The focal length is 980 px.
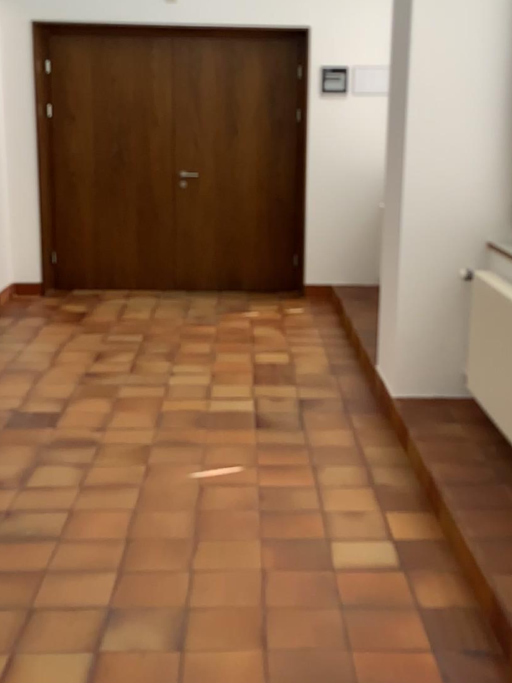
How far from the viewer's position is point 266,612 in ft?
10.3

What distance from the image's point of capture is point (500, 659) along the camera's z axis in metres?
2.89

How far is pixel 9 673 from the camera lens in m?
2.78

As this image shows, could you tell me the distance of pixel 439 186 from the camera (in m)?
4.84

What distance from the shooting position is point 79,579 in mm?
3325

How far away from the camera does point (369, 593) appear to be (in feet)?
10.7

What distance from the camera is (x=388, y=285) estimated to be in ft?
16.2

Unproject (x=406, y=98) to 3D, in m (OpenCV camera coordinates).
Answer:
(0.74, -1.20, 4.75)

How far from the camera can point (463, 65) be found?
472cm

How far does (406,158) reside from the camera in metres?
4.81

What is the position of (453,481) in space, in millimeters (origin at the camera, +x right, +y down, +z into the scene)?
(804, 568, 3977)

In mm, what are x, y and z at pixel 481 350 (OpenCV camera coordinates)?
(1058, 42, 4560)
